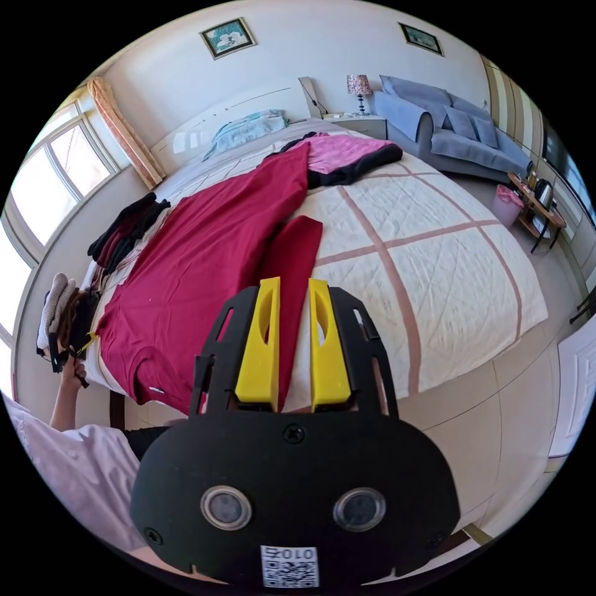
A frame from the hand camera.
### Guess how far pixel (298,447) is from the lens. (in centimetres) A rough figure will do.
Looks like 4 centimetres.

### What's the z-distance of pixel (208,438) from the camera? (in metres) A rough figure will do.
It's 0.04 metres away.

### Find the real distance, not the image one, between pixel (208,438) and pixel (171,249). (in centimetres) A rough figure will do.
47 centimetres

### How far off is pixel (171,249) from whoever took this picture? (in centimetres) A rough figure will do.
36 centimetres, roughly.

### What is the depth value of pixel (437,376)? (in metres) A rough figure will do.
0.15 metres from the camera.

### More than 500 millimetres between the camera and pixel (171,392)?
No.

